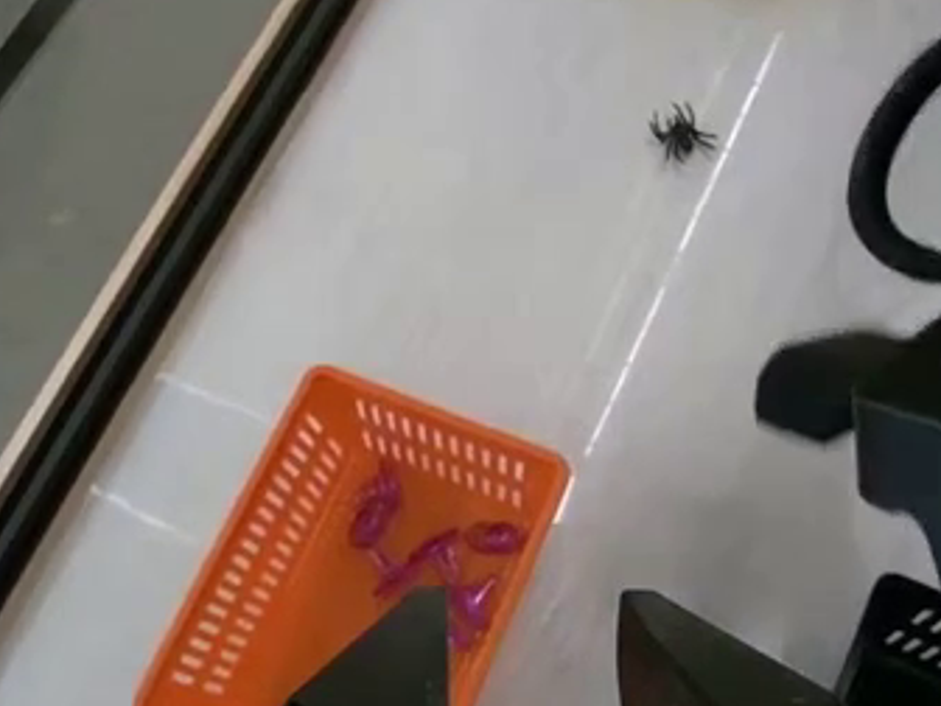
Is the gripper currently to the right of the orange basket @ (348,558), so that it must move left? Yes
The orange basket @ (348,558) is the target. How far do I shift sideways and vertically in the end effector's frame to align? Move 2.2 in to the left and 4.5 in down.
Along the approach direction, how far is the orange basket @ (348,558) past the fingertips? I'd say 10.2 in.
